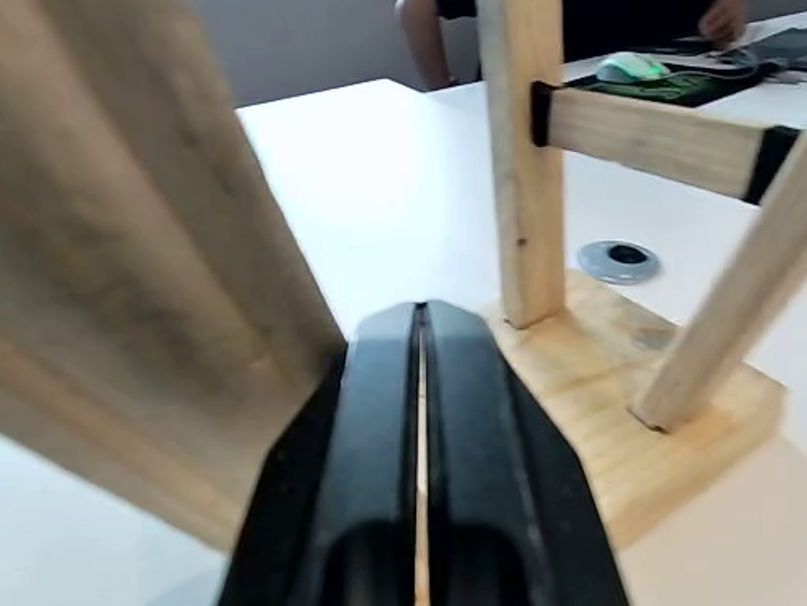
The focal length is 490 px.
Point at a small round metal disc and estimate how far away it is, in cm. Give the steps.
Pixel: (610, 260)
Endpoints: (580, 263), (659, 263)
Size in pixels = 659 - 580 = 79 px
Actual size ≈ 5.4 cm
Depth = focal length × actual size / size in pixels = 490 × 5.4 / 79 = 33.5 cm
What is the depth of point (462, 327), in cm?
8.4
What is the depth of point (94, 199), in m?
0.064
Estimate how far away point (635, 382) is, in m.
0.210
